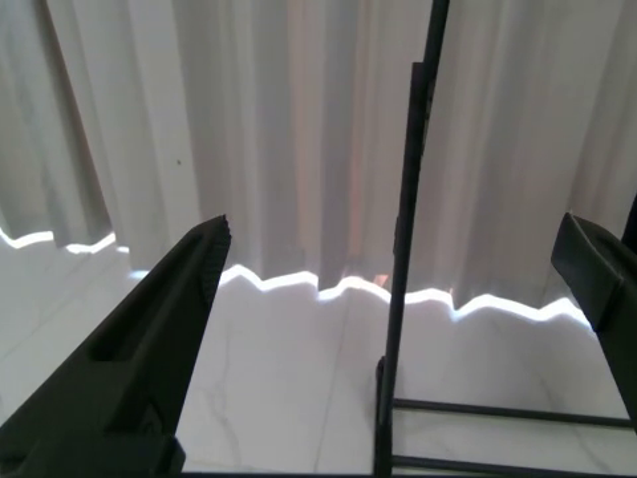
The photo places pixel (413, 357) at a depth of 105.7 centimetres.
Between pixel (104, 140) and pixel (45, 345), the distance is 54.3 centimetres.
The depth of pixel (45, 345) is 106.4 centimetres.
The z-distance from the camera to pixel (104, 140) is 121.3 centimetres.
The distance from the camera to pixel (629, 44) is 87.9 centimetres.
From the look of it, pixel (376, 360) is 105.0 centimetres from the camera.
